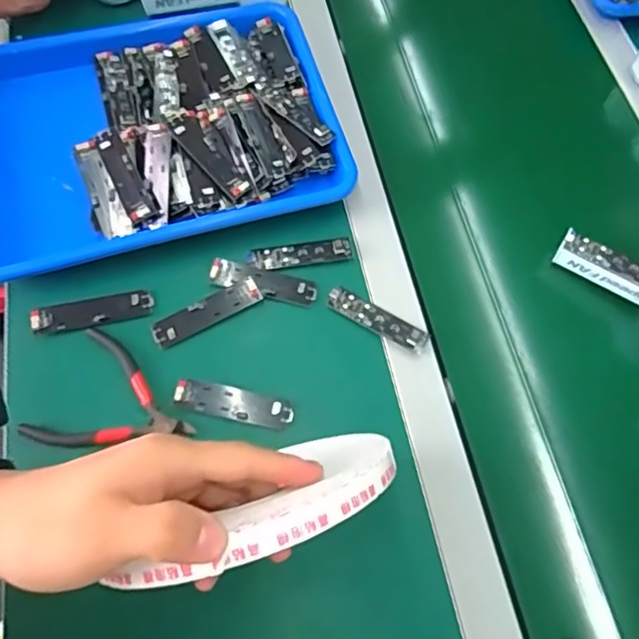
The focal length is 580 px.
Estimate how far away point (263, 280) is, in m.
0.505
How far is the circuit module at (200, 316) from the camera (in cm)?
48.9
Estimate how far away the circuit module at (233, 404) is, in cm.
46.3
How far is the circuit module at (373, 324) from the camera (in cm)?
50.6
